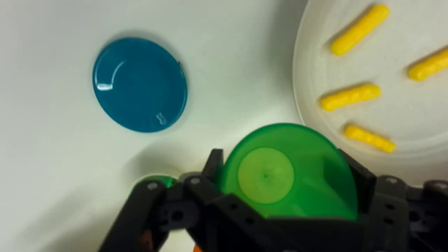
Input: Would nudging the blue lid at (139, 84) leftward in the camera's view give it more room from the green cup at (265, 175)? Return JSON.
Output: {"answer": "yes"}
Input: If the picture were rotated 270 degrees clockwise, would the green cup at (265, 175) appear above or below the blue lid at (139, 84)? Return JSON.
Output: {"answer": "above"}
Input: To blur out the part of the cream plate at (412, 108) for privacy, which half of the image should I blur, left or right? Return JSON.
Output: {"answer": "right"}
